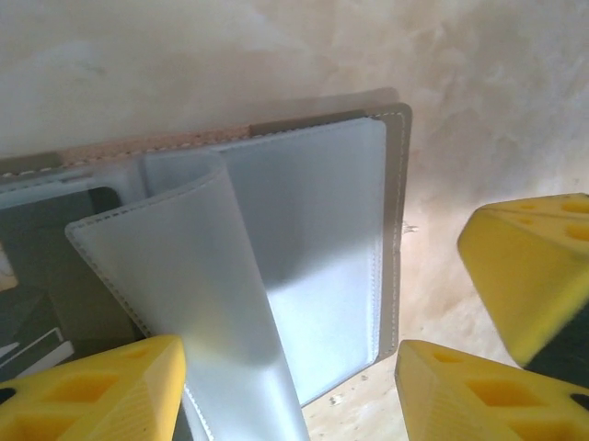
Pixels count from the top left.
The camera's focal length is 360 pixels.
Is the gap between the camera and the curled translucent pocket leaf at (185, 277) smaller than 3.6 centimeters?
Nope
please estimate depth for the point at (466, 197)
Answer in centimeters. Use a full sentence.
Along the camera's viewing axis, the point at (466, 197) is 16.0 centimeters out.
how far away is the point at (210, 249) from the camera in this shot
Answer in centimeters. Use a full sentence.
The point at (210, 249) appears at a camera distance of 8.9 centimeters.
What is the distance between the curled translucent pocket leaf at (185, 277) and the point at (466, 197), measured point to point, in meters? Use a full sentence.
Measured in 3D, the distance from the curled translucent pocket leaf at (185, 277) to the point at (466, 197) is 0.129 meters.
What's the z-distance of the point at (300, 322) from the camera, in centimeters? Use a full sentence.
The point at (300, 322) appears at a camera distance of 12.5 centimeters.
